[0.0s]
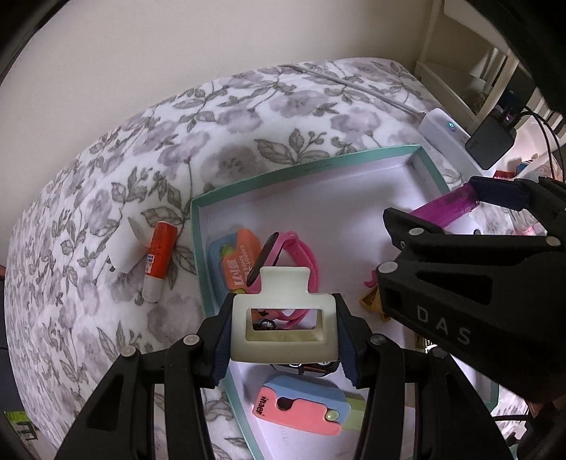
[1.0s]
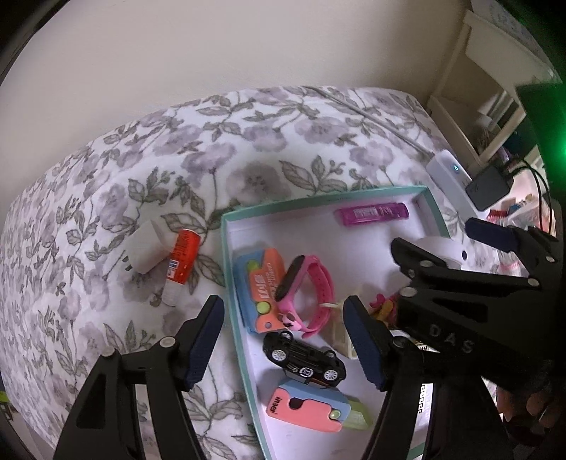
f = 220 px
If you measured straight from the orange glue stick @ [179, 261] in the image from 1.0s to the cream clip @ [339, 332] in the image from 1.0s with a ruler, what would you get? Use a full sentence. A straight line from the orange glue stick @ [179, 261] in the image from 1.0s to the cream clip @ [339, 332] in the image from 1.0s would be 15.7 cm long.
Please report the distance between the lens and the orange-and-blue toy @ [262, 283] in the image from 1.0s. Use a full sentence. The orange-and-blue toy @ [262, 283] in the image from 1.0s sits 17.8 cm from the camera.
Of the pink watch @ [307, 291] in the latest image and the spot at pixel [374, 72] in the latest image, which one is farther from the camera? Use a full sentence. Of the spot at pixel [374, 72] in the latest image and the pink watch @ [307, 291] in the latest image, the one sitting further away is the spot at pixel [374, 72] in the latest image.
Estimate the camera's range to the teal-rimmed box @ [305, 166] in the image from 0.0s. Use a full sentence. The teal-rimmed box @ [305, 166] in the image from 0.0s has a depth from the camera of 17.6 cm.
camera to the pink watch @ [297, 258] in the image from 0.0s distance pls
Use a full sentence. Seen from the camera, the pink watch @ [297, 258] in the image from 0.0s lies at a depth of 16.6 cm.
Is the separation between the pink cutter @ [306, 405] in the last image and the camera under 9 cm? No.
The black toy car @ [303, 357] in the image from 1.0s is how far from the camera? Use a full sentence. The camera's distance to the black toy car @ [303, 357] in the image from 1.0s comes out to 14.9 cm.
